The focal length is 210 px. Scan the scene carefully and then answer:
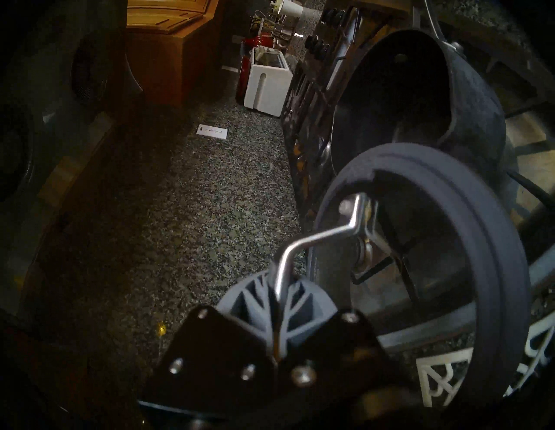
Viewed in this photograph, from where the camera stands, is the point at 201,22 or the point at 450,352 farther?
the point at 201,22

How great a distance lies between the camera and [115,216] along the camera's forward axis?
0.469 metres

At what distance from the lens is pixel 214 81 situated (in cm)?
108.0

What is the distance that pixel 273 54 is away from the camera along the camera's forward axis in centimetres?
100.2

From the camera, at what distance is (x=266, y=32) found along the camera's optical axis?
3.679 ft

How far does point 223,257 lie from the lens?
498 mm

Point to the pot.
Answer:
(468, 98)

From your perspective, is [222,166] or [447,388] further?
[222,166]

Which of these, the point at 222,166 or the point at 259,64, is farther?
the point at 259,64

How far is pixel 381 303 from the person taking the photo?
26.0 centimetres

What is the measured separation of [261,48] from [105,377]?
1.387 metres

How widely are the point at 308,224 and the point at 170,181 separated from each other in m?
0.409

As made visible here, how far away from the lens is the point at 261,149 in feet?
2.654

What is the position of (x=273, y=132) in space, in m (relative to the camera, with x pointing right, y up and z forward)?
(-0.011, 0.363, 0.911)

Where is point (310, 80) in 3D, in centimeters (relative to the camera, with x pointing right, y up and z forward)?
(10.2, 40.8, 60.0)

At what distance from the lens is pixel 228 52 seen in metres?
1.490

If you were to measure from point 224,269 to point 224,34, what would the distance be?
198.8 cm

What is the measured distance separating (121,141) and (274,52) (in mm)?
900
